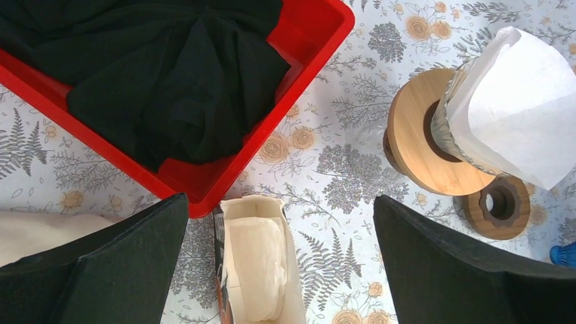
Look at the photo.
### What lateral offset do the fingertips have to make up to be aligned with the round wooden holder @ (x=441, y=174)? A rough figure will do.
right 14 cm

### I need to center on the red tray @ (x=314, y=27). Shift left or right?
right

### Given the gripper's current pointing direction, how far ahead of the fingertips is the round wooden holder @ (x=441, y=174)? A rough figure will do.
approximately 9 cm

